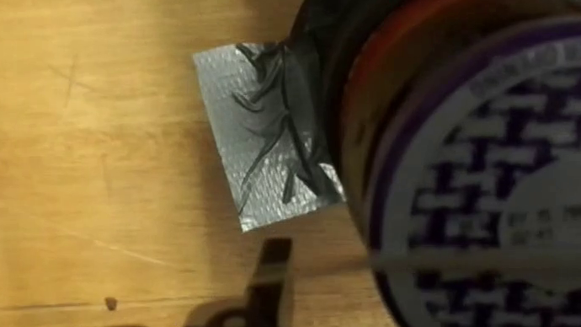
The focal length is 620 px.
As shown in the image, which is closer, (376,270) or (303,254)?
(376,270)

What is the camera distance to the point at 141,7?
22.2 cm

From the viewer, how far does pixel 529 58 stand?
84mm

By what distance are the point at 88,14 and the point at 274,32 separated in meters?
0.064

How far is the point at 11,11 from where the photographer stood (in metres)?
0.225

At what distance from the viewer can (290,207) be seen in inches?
9.53

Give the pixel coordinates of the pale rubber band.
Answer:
(564, 260)

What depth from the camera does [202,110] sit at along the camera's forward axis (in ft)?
0.763

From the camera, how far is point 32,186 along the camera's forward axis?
24.5 cm

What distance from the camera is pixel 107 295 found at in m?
0.259

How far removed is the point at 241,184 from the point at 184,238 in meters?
0.033

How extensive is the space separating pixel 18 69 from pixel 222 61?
0.073 meters

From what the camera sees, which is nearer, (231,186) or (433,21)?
(433,21)

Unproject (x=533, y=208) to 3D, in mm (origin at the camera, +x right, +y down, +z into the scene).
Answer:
(38, 7, 93)

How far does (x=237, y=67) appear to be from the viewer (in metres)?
0.226

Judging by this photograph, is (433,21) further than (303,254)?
No

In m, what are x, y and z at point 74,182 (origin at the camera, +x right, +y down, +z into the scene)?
(-0.082, 0.007, 0.244)

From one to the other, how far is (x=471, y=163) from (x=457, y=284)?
2.1 cm
